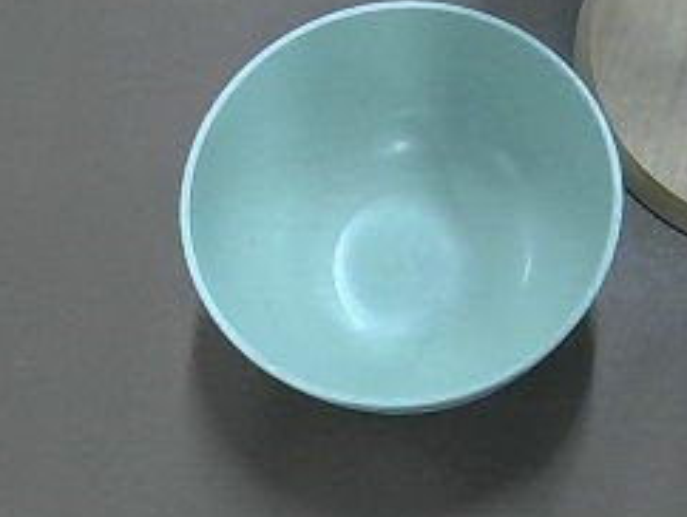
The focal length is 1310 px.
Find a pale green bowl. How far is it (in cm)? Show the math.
Position in the image: (407, 203)
Opposite edges: (249, 357), (552, 53)
Apparent size = √((552 − 249)² + (357 − 53)²) = 429 px
Real size ≈ 13.1 cm
Distance = focal length × real size ÷ apparent size = 1310 × 13.1 ÷ 429 = 40.0 cm
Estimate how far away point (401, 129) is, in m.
0.438
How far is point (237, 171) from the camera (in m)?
0.413
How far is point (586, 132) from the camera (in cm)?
39.8
